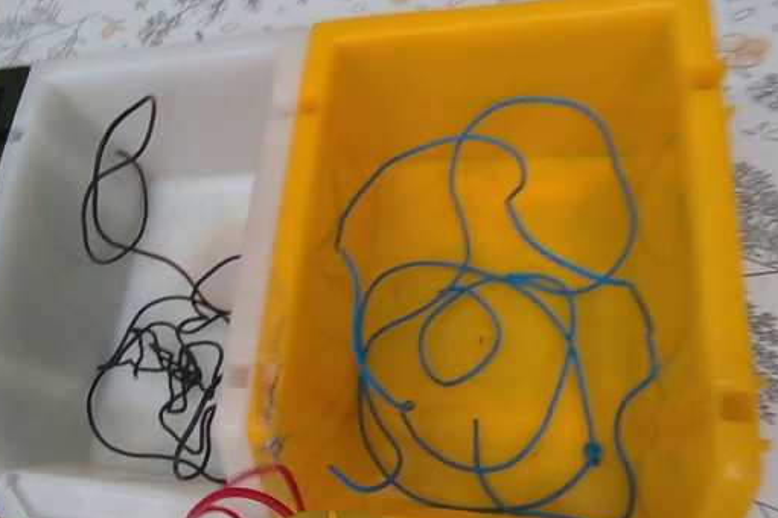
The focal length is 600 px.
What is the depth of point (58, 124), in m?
0.24
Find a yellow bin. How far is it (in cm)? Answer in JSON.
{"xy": [393, 83], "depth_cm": 21.7}
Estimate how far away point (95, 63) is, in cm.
23.1
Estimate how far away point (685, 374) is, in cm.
15.6
